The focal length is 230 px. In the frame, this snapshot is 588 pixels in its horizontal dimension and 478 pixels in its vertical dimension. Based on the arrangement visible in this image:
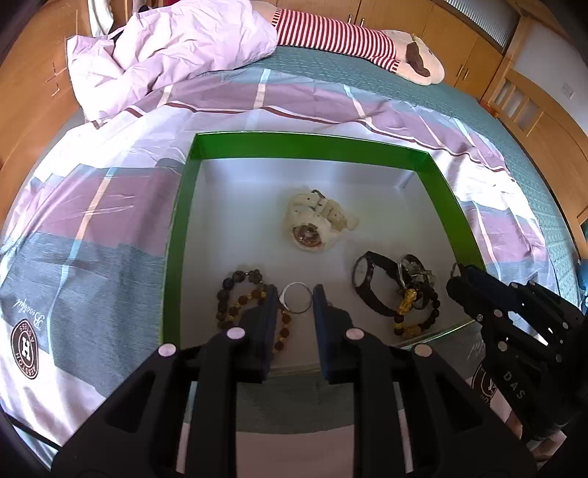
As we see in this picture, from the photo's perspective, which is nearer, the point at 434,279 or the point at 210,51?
the point at 434,279

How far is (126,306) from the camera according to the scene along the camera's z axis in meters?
0.16

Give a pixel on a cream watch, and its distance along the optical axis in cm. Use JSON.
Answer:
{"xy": [315, 224], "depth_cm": 19.4}

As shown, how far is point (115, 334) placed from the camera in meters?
0.14

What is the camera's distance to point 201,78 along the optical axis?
366 mm

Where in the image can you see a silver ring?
(297, 284)

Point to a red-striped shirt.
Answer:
(341, 40)

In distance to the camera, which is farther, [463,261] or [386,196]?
[386,196]

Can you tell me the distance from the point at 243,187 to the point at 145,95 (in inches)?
12.86

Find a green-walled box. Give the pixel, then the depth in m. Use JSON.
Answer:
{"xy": [312, 141], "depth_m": 0.216}

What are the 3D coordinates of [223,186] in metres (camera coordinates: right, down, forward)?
(-0.080, -0.054, 0.247)

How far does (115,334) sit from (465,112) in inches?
46.73

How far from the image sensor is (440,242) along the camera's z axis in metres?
0.23

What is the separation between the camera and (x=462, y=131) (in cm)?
48.0

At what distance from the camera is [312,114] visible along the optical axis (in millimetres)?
359

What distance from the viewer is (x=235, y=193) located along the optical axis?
9.64 inches

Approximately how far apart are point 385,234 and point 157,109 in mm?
410

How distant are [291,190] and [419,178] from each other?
0.17 m

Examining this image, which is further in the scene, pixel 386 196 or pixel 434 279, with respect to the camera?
pixel 386 196

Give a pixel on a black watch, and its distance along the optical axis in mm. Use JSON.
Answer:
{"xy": [367, 283], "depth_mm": 187}

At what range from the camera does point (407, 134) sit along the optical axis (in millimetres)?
382

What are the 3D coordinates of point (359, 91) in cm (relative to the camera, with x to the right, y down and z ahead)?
(16.1, -35.1, 45.8)

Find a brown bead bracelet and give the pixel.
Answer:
(235,290)
